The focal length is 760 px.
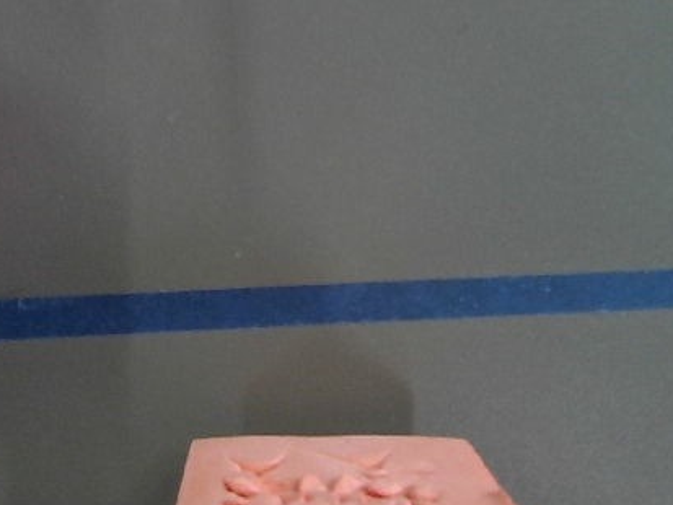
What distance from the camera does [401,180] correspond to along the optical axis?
182 millimetres

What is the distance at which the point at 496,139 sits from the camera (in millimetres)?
184

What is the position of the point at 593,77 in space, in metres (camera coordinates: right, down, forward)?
(0.062, -0.043, 0.186)

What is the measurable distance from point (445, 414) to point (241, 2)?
0.110 meters

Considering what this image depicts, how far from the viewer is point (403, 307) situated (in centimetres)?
18.5

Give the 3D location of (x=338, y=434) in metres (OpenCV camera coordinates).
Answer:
(0.000, 0.044, 0.186)

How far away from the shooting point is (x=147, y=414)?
0.588 feet

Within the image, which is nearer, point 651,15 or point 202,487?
point 202,487

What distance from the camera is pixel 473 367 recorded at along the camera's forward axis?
0.188 meters

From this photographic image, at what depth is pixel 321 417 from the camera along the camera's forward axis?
185mm

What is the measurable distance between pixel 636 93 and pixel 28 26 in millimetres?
145

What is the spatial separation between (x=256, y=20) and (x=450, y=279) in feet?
0.253

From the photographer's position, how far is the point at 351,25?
177 millimetres

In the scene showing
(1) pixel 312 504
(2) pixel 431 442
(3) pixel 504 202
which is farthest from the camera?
(3) pixel 504 202

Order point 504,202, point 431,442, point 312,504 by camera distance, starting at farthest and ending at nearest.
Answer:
1. point 504,202
2. point 431,442
3. point 312,504

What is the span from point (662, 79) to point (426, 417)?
101 mm

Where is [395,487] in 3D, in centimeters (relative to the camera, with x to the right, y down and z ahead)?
(1.1, 4.4, 14.5)

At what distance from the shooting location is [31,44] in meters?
0.168

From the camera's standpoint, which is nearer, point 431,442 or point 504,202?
point 431,442

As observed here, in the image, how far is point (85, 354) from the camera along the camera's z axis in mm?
176

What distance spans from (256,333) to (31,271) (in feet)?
0.178

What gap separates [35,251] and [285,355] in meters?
0.064
